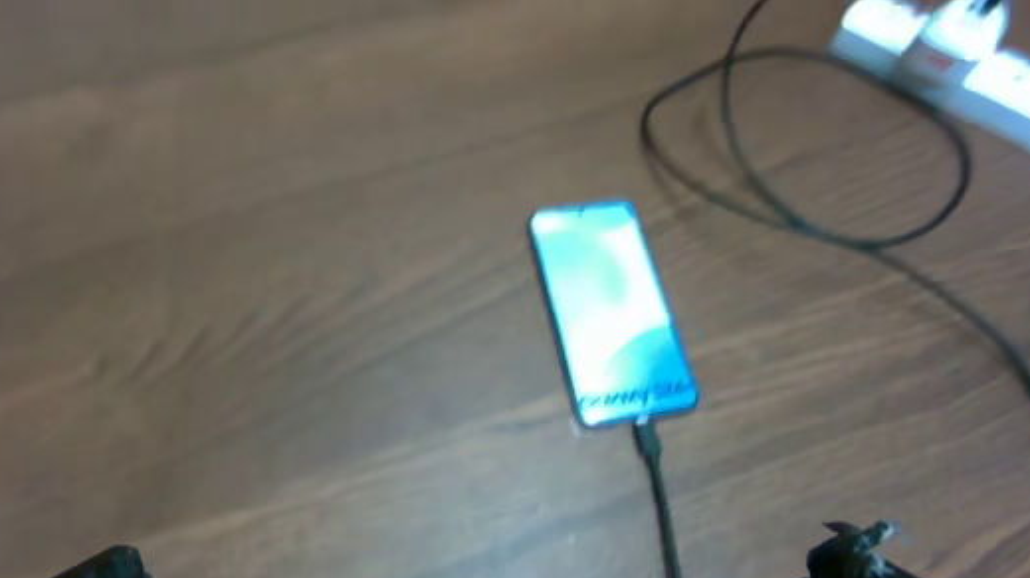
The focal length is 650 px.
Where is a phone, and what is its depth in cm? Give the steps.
Position in the image: (622, 353)
Endpoints: (554, 325), (664, 296)
Apparent span = sqrt((664 - 554)^2 + (325 - 296)^2) = 114 px
Actual span ≈ 7.5 cm
Distance from the camera = focal length * actual span / apparent span = 650 * 7.5 / 114 = 42.8 cm
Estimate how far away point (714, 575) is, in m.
0.351
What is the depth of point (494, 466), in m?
0.376
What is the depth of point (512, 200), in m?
0.464
